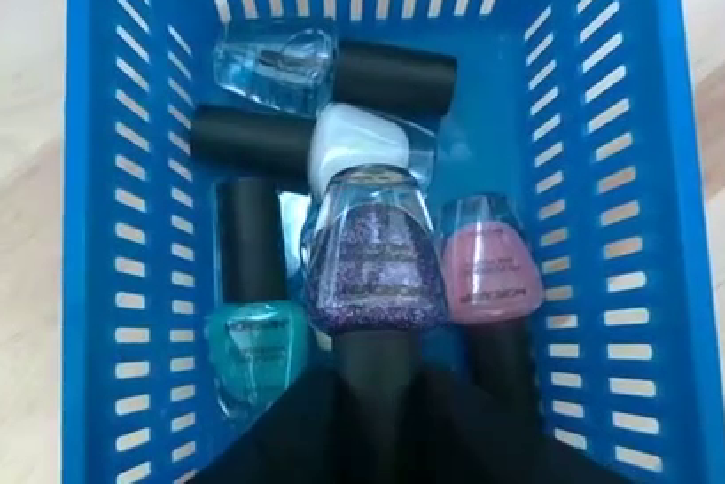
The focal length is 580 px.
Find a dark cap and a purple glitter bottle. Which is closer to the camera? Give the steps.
Dark cap: pixel (254, 270), depth ≈ 14.1 cm
Purple glitter bottle: pixel (376, 288), depth ≈ 9.7 cm
Depths: 9.7 < 14.1
Closer to the camera: purple glitter bottle
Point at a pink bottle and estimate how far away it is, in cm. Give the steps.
Location: (493, 284)
Endpoints: (479, 196), (499, 320)
Size in the image = √((499 − 479)² + (320 − 196)²) = 126 px
Physical size ≈ 2.9 cm
Depth = focal length × physical size / size in the image = 580 × 2.9 / 126 = 13.3 cm
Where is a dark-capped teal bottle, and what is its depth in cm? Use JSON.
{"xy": [257, 330], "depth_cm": 13.4}
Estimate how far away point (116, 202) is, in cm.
11.7
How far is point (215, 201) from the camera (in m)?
0.15
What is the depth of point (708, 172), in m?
0.16
